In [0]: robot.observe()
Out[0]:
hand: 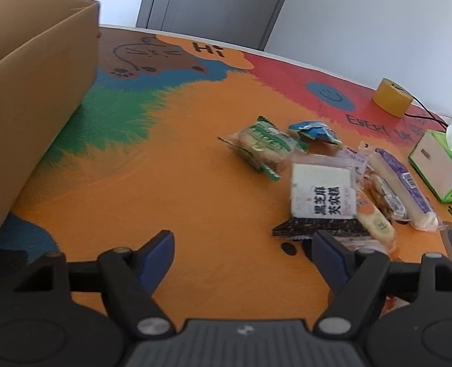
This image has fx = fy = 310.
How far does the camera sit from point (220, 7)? 168.2 cm
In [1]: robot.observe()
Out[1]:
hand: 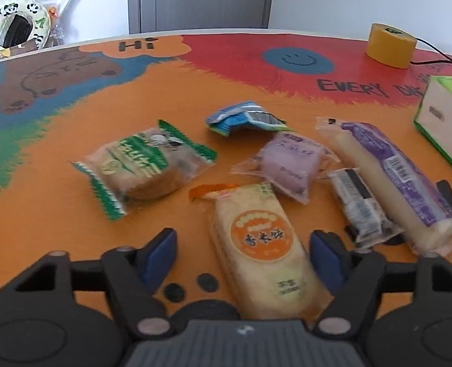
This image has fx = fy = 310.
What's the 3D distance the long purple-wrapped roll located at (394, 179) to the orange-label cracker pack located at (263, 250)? 9.7 cm
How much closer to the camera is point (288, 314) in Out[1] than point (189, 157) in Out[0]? 14.0 cm
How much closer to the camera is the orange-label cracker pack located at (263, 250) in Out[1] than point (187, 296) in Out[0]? 3.0 cm
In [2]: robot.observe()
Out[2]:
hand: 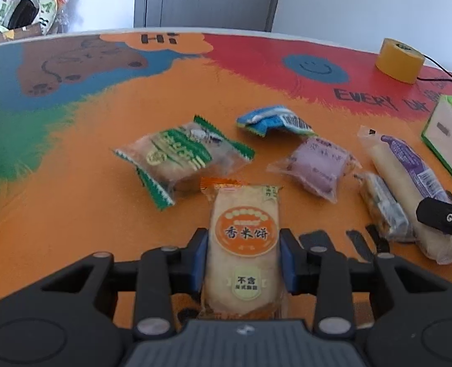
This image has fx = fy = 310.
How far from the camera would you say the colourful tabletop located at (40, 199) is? 17.5 cm
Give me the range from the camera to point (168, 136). 20.3 cm
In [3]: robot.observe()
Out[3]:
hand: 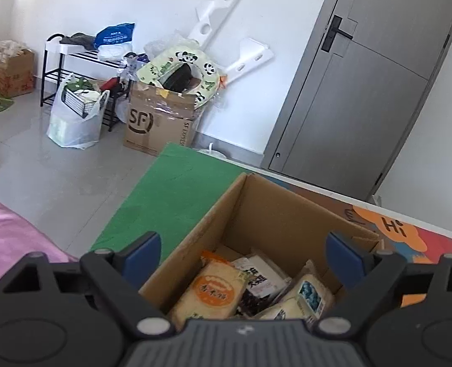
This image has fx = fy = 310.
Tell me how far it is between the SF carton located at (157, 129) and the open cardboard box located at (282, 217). 148.8 cm
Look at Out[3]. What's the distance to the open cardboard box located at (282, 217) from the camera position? 30.0 cm
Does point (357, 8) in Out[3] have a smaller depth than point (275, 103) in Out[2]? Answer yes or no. No
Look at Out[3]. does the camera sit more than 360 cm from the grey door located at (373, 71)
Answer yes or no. No
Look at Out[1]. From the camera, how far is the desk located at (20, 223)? 16.5 cm
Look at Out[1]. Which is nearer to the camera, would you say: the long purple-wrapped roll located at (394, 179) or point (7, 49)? The long purple-wrapped roll located at (394, 179)
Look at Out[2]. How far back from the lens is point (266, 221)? 13.6 cm
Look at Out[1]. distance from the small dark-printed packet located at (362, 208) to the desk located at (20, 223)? 21.2 cm
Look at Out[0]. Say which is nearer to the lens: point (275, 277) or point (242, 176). Point (275, 277)
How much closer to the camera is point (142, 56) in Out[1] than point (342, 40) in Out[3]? 122.8 cm
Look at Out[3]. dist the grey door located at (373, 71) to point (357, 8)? 40.3 cm
